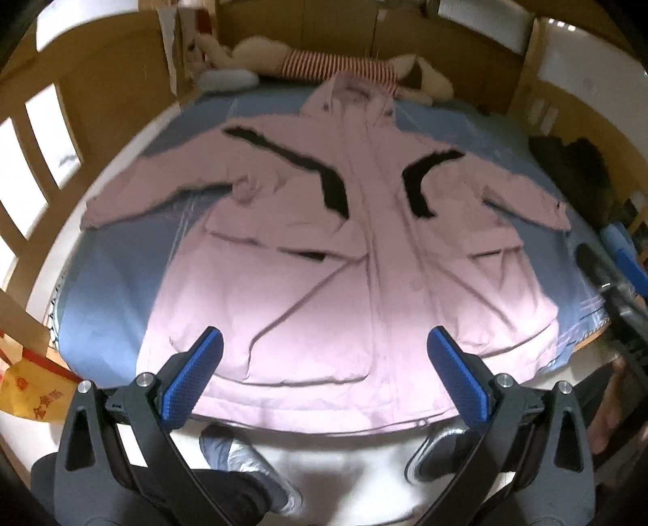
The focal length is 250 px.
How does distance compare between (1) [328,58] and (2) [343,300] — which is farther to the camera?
(1) [328,58]

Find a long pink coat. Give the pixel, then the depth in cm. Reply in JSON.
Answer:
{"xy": [324, 251], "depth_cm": 29.2}

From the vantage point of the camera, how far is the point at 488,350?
0.768 feet

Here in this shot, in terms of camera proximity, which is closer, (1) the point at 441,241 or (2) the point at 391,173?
(1) the point at 441,241

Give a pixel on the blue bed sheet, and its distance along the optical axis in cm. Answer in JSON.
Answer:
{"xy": [118, 283], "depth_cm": 28.7}

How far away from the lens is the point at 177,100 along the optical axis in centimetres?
70.0

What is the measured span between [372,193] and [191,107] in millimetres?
797

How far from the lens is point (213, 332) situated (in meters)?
0.10

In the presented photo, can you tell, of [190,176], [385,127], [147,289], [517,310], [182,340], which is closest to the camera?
[182,340]

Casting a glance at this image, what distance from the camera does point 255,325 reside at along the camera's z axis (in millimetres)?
230

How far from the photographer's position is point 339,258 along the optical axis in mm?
300

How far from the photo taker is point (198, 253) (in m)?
0.26

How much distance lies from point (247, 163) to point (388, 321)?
1.137ft

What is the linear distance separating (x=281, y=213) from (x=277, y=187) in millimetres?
88

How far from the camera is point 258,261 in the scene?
0.28m

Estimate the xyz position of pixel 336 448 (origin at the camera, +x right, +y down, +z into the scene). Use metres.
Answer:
(0.026, 0.405, 0.417)

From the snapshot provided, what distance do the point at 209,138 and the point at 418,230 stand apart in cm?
47.4

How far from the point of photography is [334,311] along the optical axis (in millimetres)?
267

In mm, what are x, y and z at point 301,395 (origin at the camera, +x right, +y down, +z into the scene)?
(-22, 136, 219)
